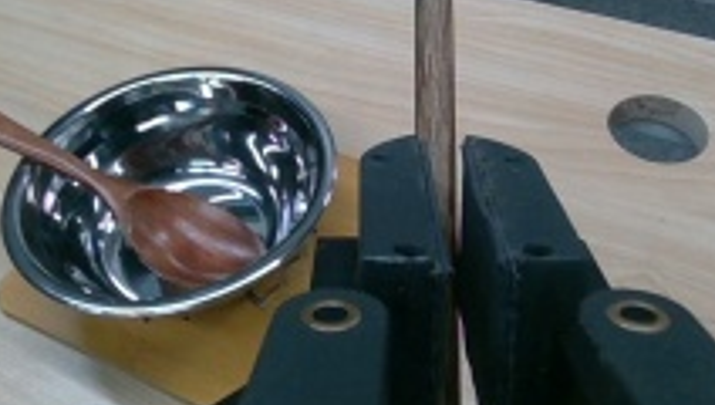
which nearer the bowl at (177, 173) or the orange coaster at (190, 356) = the orange coaster
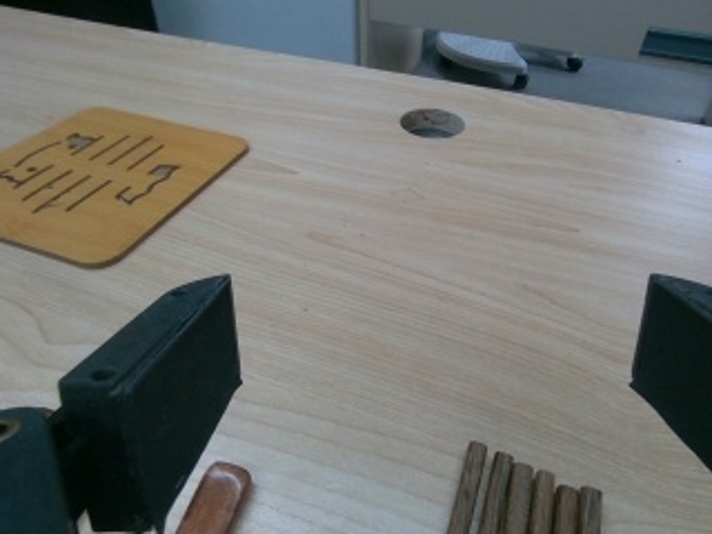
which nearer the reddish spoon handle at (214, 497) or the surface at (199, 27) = the reddish spoon handle at (214, 497)
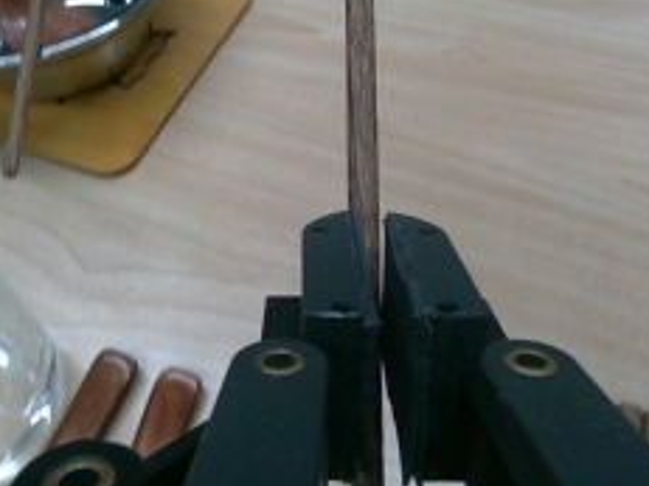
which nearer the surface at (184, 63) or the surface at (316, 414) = the surface at (316, 414)
